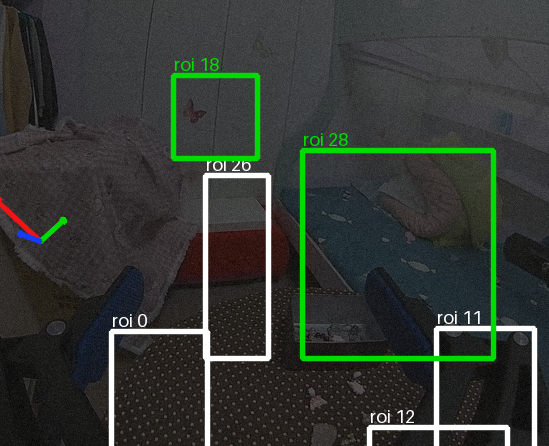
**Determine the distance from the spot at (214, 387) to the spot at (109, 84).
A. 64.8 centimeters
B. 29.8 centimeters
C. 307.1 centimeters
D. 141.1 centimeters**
D.

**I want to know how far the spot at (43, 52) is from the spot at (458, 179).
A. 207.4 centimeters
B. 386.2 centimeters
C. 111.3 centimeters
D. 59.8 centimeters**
A.

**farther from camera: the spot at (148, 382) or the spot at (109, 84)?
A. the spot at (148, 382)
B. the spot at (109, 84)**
B.

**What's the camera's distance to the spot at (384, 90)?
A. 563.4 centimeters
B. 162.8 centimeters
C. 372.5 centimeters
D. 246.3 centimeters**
B.

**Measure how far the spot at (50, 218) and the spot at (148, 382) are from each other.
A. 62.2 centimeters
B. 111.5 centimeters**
A.

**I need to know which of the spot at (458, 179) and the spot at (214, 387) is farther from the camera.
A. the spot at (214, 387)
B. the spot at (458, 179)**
B.

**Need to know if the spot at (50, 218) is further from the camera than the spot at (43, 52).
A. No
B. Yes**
A.

